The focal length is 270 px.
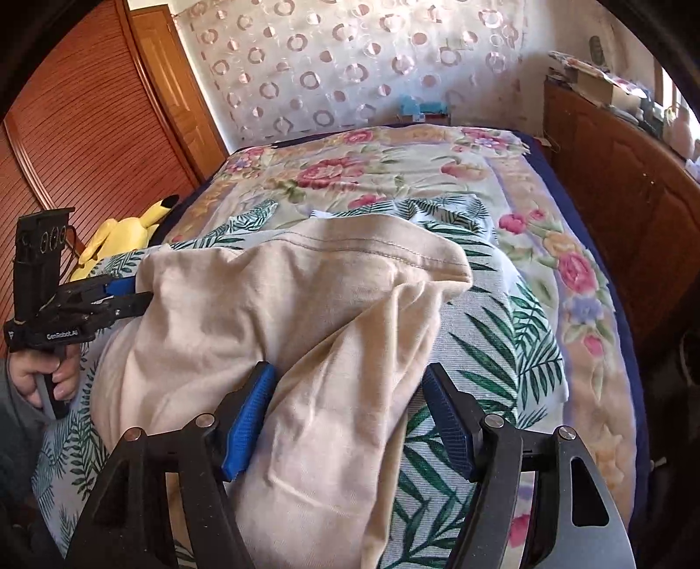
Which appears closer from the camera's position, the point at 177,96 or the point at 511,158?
the point at 511,158

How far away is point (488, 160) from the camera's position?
2.601ft

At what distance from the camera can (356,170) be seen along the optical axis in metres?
0.882

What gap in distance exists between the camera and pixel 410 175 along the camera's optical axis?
31.39 inches

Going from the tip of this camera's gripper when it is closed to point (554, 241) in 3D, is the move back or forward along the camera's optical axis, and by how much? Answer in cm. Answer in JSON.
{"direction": "forward", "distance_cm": 39.3}

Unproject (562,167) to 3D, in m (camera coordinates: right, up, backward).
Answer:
(1.248, 0.755, -1.079)

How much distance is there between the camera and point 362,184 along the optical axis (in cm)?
80.6

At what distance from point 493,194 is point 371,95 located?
1.292 meters

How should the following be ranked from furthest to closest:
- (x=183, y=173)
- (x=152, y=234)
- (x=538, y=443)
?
(x=183, y=173)
(x=152, y=234)
(x=538, y=443)

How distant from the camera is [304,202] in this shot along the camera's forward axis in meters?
0.814

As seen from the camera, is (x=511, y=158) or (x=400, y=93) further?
(x=400, y=93)

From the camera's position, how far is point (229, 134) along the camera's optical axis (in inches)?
68.94

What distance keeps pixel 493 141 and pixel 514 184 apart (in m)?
0.345

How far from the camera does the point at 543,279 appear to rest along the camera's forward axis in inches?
18.47

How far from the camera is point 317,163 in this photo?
0.996 metres

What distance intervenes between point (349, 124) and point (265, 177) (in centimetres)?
96.2

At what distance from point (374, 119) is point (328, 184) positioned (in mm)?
1105

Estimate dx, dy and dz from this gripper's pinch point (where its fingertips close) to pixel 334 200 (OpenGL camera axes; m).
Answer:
(-0.047, 0.326, -0.653)

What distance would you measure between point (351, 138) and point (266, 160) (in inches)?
16.23

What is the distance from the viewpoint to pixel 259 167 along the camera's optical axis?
1109mm

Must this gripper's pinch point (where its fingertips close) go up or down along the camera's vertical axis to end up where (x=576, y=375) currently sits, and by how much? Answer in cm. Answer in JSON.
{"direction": "down", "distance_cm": 9.9}

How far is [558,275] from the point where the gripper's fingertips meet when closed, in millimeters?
574

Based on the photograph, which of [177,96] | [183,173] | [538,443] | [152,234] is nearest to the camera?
[538,443]

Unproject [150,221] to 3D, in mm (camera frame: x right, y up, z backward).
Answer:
(-659, 250, -695)

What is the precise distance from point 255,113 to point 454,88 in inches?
55.40

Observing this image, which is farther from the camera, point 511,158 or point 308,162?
point 308,162

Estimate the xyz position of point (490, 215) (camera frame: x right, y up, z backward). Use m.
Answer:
(0.367, 0.212, -0.615)
